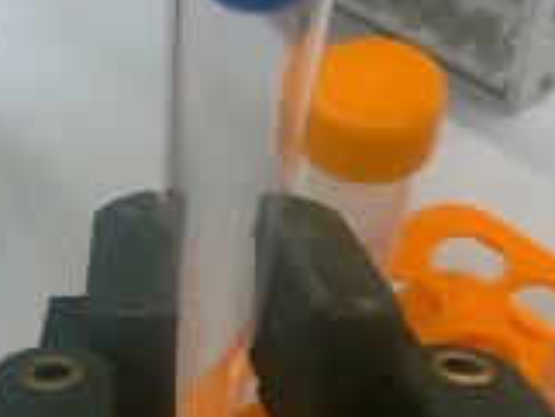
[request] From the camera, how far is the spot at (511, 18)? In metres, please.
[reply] 0.292 m.
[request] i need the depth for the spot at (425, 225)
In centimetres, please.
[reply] 20.2 cm.
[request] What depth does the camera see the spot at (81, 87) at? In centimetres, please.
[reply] 34.6 cm.
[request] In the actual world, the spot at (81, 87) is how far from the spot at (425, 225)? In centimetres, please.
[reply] 20.3 cm.
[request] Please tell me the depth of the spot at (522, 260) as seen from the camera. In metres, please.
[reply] 0.194 m.
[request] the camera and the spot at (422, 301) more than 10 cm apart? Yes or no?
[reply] Yes.
